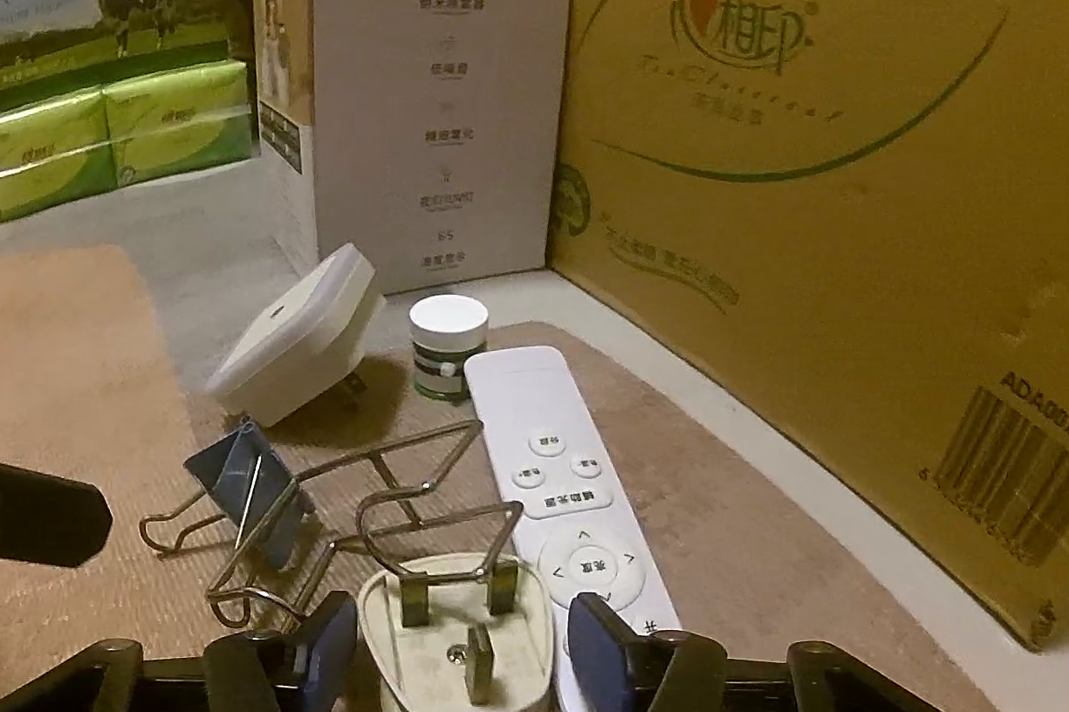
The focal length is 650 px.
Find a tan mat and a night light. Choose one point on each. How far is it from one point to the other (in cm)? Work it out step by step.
Tan mat: at (53, 369), depth ≈ 27.0 cm
Night light: at (297, 348), depth ≈ 20.9 cm
Difference across the image ≈ 14.3 cm
Depth difference = 27.0 − 20.9 = 6.1 cm
Straight-line distance = √(difference across the image² + depth difference²) = √(14.3² + 6.1²) = 15.5 cm
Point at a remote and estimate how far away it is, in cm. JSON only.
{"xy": [554, 475], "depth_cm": 20.5}
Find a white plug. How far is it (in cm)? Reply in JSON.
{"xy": [462, 662], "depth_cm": 14.7}
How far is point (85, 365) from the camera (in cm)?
27.3
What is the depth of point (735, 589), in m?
0.189
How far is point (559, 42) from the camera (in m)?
0.277
